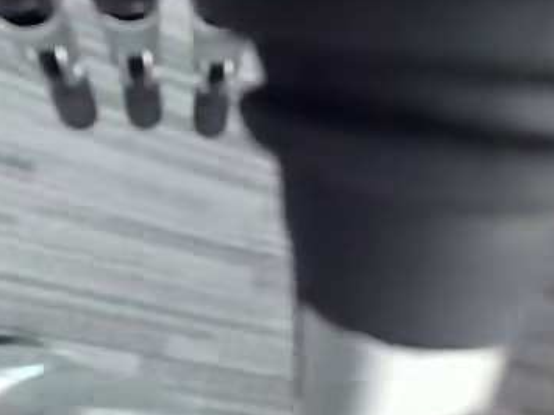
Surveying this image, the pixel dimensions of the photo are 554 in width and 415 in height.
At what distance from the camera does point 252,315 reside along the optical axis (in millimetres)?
617

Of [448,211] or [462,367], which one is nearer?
[448,211]

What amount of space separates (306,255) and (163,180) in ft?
1.793

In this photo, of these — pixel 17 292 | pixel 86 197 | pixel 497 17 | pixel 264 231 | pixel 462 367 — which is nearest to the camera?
pixel 497 17

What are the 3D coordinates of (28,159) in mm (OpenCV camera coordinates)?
(-291, -57, 521)

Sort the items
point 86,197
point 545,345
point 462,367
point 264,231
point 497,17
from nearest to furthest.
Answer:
point 497,17 → point 462,367 → point 86,197 → point 264,231 → point 545,345

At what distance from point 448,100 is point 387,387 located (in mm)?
45

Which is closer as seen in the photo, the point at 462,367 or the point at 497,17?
the point at 497,17

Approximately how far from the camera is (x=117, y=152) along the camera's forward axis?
570 mm

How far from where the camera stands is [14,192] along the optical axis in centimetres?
50.8

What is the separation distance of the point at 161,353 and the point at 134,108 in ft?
1.407

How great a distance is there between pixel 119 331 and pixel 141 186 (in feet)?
0.590

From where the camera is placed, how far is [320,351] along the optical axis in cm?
7.7

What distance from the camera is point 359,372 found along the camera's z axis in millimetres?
74

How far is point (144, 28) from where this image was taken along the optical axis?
0.143 metres

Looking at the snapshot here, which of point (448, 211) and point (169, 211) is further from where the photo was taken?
point (169, 211)

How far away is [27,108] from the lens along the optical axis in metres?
0.530

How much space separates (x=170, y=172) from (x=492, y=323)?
22.01 inches

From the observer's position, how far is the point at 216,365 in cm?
58.4

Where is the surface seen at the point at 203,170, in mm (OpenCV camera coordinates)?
(-98, -49, 620)

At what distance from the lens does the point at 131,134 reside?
0.583 metres

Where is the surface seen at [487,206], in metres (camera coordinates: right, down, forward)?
(0.021, 0.000, 0.052)

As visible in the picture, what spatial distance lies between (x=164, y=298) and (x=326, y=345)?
52.2 centimetres
